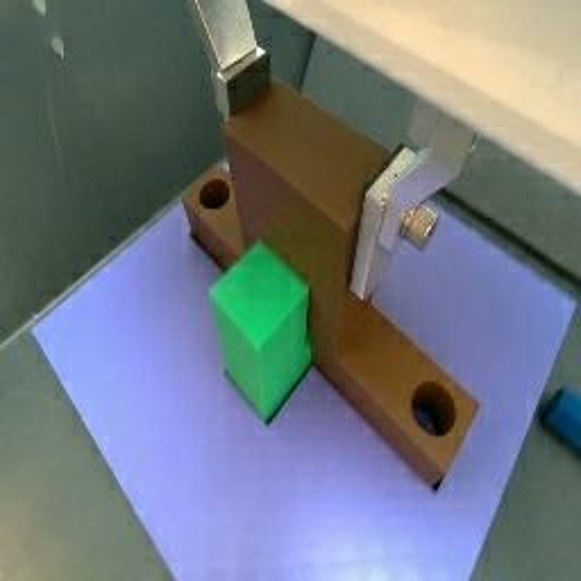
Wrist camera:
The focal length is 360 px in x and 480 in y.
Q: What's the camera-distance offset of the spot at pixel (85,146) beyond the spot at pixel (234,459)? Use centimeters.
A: 9.1 cm
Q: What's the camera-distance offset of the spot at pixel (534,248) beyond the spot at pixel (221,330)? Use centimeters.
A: 13.7 cm
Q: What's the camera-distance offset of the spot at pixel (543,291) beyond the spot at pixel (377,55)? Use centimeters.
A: 13.7 cm
